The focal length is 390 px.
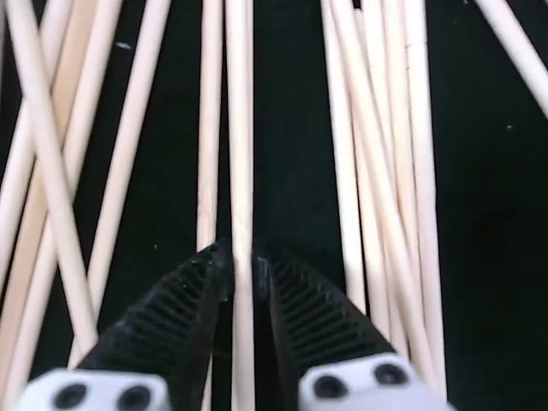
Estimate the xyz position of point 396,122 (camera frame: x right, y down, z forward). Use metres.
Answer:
(0.038, -0.023, 0.117)

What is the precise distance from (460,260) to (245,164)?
7.7 cm

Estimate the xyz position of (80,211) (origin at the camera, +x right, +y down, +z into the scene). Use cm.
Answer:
(-5.9, 0.4, 12.2)

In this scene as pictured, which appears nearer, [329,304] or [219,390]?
[329,304]

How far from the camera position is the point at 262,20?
0.368ft

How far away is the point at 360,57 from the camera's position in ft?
0.37

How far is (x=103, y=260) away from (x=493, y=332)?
0.13 m

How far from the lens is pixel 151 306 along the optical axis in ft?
0.32

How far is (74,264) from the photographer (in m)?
0.12

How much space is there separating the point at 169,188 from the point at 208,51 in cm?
4.2

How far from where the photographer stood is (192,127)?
117mm

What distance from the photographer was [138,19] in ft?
0.36

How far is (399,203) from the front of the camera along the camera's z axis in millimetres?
123

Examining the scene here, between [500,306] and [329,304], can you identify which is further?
[500,306]

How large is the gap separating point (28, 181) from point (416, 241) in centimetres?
12.3

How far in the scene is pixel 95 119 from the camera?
0.12 metres

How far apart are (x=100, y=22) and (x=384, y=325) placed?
5.01 inches

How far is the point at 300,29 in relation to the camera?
0.370 feet

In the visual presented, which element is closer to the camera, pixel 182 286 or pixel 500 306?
pixel 182 286

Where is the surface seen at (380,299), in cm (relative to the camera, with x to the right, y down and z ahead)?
(3.7, 3.3, 12.8)
